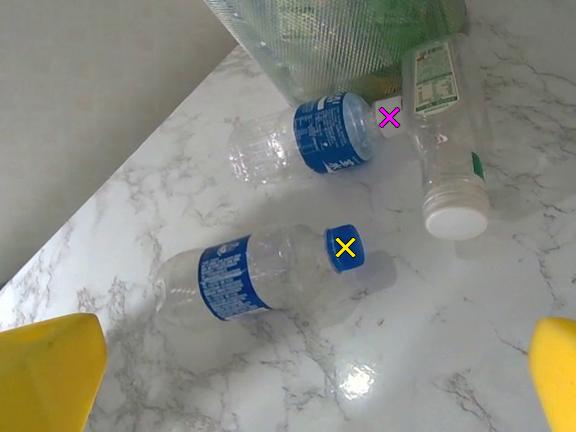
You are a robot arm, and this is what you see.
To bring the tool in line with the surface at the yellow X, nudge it right.
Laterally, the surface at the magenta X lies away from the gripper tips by 2.2 inches to the right.
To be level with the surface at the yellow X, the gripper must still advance 6.7 inches.
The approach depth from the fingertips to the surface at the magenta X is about 10.2 inches.
